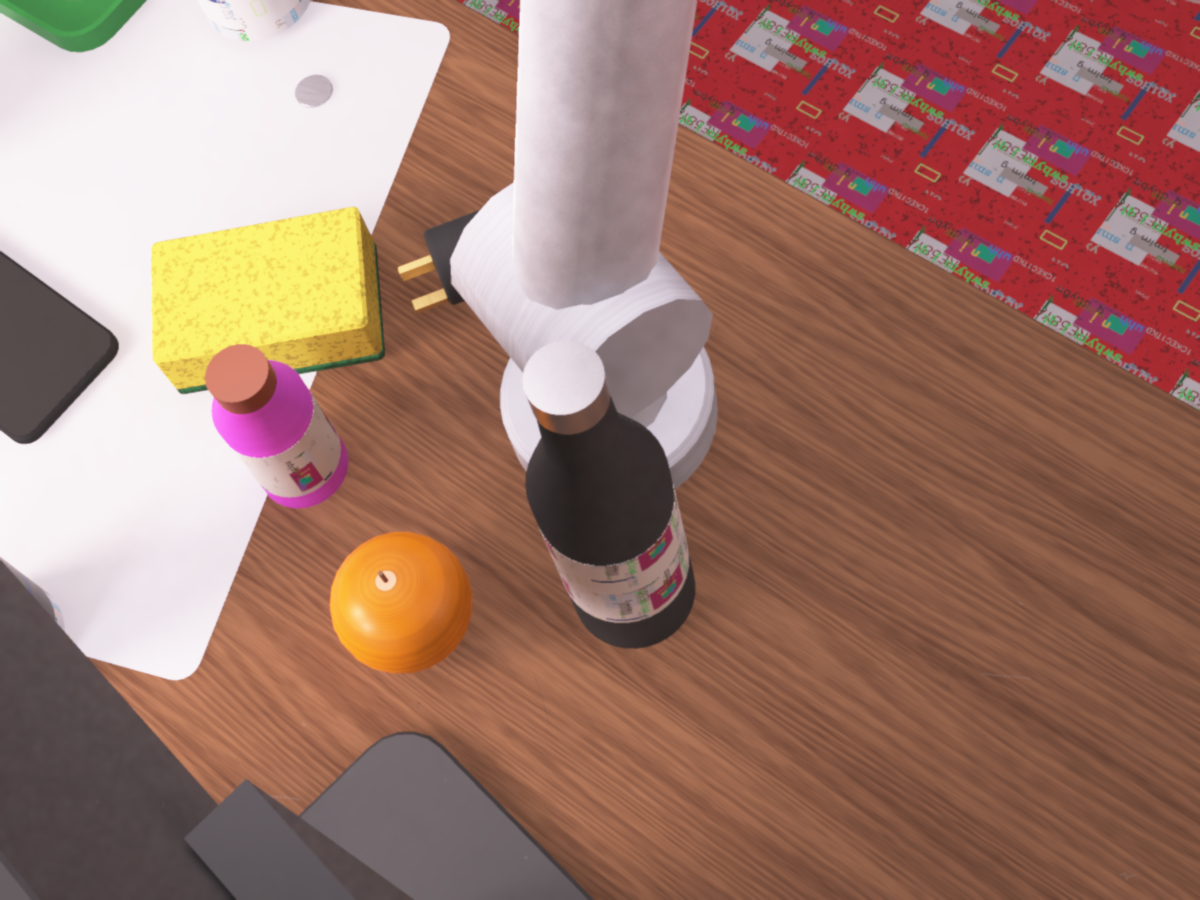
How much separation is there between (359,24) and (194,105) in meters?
0.107

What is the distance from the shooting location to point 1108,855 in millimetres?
735

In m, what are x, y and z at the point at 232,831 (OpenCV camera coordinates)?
(-0.110, 0.114, 0.502)

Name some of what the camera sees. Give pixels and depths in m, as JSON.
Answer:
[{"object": "sponge", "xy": [268, 296], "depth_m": 0.863}, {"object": "bottle", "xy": [605, 503], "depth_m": 0.660}]

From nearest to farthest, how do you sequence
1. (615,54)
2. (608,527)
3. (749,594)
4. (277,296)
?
1. (615,54)
2. (608,527)
3. (749,594)
4. (277,296)

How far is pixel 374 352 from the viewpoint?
0.875 m

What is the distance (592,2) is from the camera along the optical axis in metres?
0.556

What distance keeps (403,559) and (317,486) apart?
0.091 meters

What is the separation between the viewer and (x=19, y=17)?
39.40 inches

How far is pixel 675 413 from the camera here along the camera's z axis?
2.661 ft

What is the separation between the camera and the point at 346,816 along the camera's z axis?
2.547 feet

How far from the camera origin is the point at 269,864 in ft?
1.627

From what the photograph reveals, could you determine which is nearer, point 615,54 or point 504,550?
point 615,54

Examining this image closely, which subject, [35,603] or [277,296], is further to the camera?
[277,296]

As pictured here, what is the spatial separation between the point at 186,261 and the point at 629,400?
0.909 feet

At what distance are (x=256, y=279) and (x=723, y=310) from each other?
243mm

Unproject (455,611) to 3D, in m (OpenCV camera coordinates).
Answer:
(-0.067, 0.075, 0.775)

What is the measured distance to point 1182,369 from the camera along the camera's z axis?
1.771 metres
